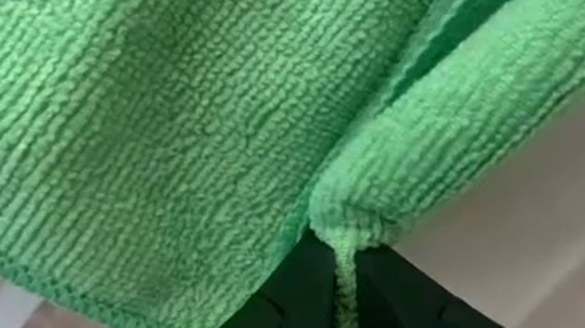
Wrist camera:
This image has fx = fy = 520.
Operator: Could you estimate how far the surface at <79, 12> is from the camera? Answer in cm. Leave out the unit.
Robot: 8.9
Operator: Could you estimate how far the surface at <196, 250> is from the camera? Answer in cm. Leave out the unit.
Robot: 10.6
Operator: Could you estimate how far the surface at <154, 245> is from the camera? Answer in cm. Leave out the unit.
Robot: 10.3
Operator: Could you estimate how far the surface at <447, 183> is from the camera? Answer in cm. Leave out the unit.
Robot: 9.2
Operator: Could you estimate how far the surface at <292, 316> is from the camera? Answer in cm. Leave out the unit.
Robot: 6.8
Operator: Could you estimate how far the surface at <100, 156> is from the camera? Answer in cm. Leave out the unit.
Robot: 9.5
